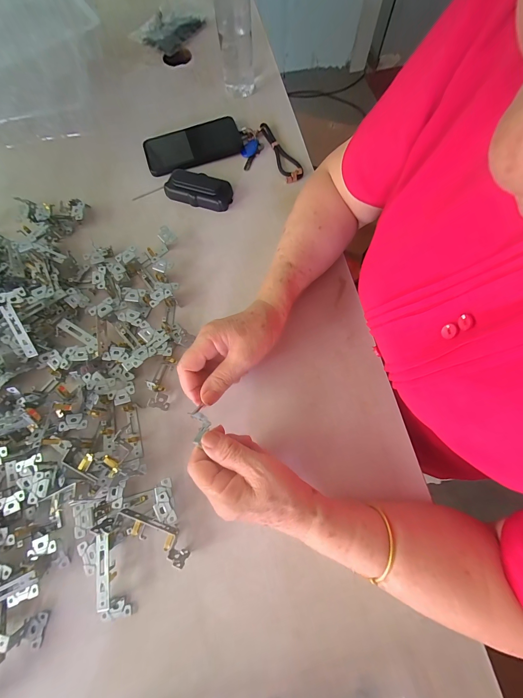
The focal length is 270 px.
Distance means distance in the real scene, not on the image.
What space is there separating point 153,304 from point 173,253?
10.3cm

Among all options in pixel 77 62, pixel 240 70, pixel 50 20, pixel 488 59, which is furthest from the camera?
pixel 240 70

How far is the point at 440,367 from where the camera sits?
215 millimetres

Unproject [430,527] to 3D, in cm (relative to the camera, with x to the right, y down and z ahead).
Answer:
(16.8, 17.8, 26.8)

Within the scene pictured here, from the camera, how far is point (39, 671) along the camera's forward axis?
0.912ft

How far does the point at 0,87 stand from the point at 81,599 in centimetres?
66.0

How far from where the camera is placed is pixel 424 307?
0.227 m

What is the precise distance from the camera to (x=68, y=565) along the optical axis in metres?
0.305

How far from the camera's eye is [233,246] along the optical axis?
0.423m

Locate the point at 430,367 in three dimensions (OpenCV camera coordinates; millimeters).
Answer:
(140, 15, 222)

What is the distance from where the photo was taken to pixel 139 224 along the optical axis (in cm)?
44.8

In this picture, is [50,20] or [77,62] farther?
[77,62]

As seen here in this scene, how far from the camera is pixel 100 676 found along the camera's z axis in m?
0.276

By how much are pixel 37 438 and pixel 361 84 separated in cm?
249.1

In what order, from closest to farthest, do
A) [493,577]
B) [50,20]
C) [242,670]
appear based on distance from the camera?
[493,577]
[242,670]
[50,20]

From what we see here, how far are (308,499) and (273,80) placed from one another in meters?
0.726

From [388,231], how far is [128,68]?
0.697 meters

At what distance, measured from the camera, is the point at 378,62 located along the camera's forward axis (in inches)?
66.68

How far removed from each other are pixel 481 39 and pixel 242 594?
50.3 cm

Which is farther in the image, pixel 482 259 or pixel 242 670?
pixel 242 670

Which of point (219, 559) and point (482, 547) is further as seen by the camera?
point (219, 559)

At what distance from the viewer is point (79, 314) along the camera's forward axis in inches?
15.16

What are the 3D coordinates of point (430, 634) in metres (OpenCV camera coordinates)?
(0.176, 0.297, 0.281)
